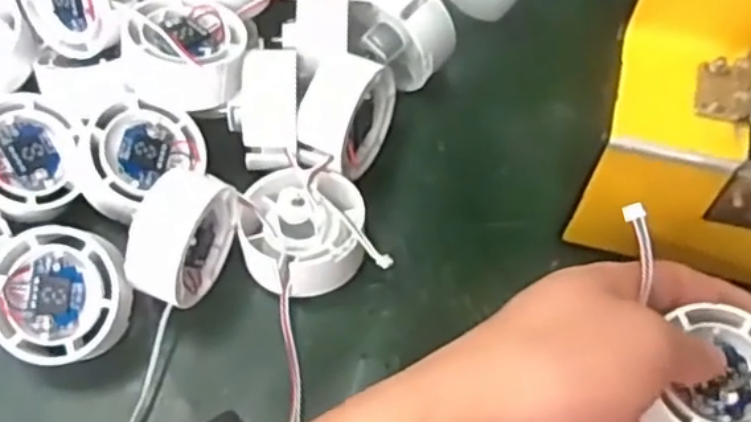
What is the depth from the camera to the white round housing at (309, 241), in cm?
35.4
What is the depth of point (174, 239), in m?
0.33
